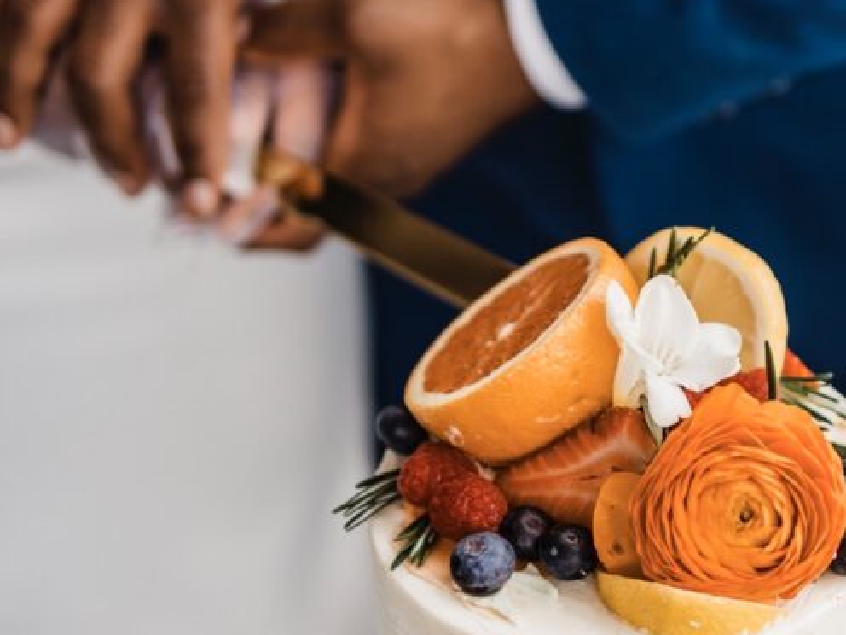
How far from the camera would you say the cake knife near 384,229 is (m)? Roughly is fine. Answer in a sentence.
Along the camera's viewing axis, the cake knife near 384,229 is 0.86m out.
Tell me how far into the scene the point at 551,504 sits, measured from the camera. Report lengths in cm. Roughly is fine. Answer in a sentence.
From the lens, the point at 551,504 is about 71cm away.
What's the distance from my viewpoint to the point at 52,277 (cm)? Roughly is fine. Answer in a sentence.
The point at 52,277 sits 133cm from the camera.
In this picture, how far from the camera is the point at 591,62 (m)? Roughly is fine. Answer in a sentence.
The point at 591,62 is at a depth of 1.00m.
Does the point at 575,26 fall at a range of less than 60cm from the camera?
no
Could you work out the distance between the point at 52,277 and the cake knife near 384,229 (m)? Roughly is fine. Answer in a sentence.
Going straight from the point at 52,277 to the cake knife near 384,229 covers 0.53m.
